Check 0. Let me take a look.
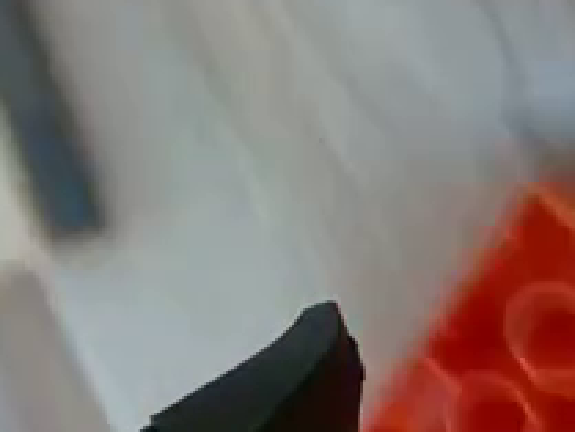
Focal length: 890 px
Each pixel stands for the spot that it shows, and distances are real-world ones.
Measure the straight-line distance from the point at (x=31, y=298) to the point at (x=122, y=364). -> 22mm
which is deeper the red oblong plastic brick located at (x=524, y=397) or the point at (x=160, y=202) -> The point at (x=160, y=202)
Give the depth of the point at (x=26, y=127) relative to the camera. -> 161mm
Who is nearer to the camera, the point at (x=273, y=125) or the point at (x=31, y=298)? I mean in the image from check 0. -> The point at (x=273, y=125)
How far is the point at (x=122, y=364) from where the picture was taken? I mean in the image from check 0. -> 174mm
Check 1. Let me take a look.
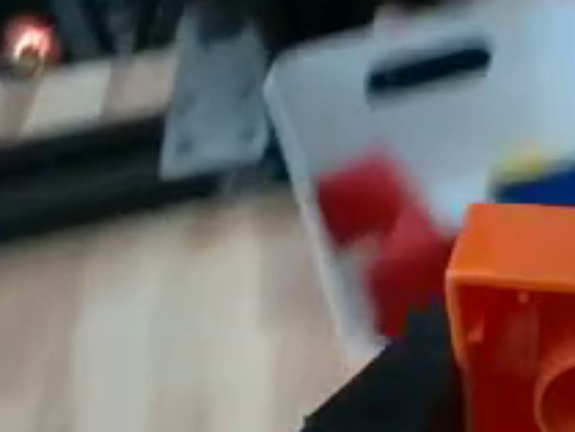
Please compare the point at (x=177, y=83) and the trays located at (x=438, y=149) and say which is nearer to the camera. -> The trays located at (x=438, y=149)
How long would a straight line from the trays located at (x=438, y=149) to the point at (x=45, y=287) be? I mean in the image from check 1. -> 182mm
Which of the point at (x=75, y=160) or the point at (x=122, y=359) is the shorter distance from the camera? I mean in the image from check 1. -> The point at (x=122, y=359)
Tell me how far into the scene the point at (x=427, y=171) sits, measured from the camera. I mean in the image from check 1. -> 400mm
